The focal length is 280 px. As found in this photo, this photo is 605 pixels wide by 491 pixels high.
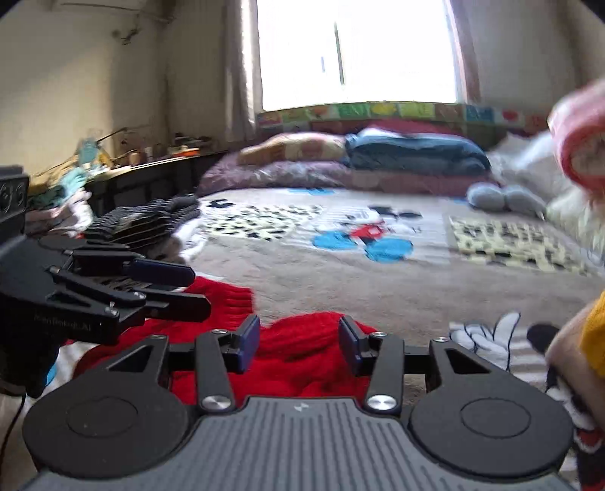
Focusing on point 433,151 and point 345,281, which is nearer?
point 345,281

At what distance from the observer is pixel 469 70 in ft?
3.48

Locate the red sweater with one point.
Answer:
(303, 351)

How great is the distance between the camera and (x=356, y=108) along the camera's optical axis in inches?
54.22

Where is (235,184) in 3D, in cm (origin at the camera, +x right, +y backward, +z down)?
(-30.8, -131.8, -34.0)

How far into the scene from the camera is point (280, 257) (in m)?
0.47

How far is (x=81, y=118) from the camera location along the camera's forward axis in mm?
1351

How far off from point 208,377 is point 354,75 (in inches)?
70.03

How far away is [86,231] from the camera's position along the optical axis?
0.41 metres

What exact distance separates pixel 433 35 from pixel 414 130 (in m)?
0.71

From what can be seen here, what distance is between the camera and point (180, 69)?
1755 mm

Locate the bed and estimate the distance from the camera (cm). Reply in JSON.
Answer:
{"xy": [397, 287], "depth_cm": 34.7}

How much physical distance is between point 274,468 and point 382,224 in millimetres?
611

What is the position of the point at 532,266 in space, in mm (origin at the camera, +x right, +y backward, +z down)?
(388, -348, 21)

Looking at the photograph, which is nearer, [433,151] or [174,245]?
[174,245]

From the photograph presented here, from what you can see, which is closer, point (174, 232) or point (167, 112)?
point (174, 232)

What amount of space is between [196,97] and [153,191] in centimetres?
81.6

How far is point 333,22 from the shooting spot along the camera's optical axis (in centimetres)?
131.0

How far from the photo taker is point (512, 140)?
0.97m
